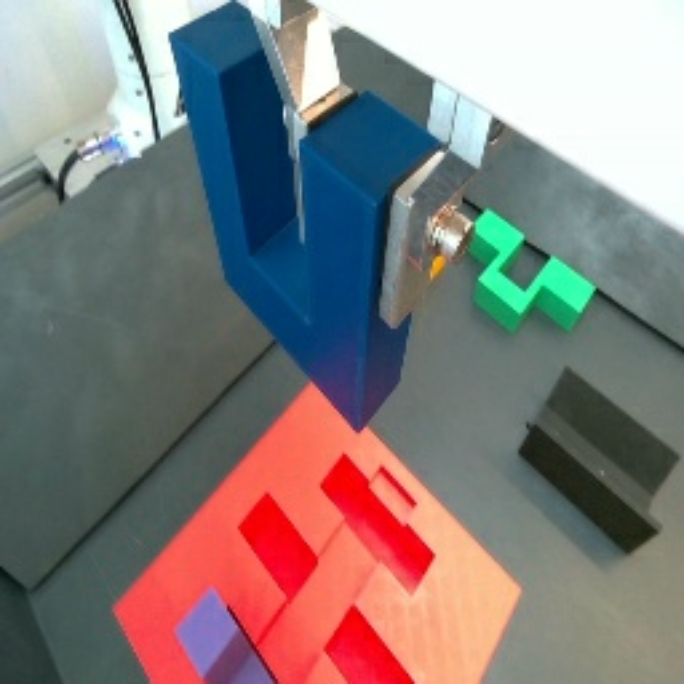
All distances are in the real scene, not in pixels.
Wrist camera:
The straight-line distance between the spot at (x=372, y=367) and the spot at (x=549, y=498) is thirty-four centimetres.
Along the optical axis, the spot at (x=549, y=498) lies beyond the spot at (x=533, y=78) by thirty-six centimetres.
The z-distance from the camera to the spot at (x=420, y=108) is sixty centimetres.
Looking through the camera, the spot at (x=420, y=105) is about sixty-one centimetres away.
The camera's distance to the spot at (x=30, y=263) is greater than its distance to the spot at (x=372, y=367) by twenty centimetres.
The spot at (x=169, y=621) is at a depth of thirty-two centimetres.
The direct distance between the spot at (x=533, y=78) and the spot at (x=420, y=105) works out to fifty-nine centimetres.
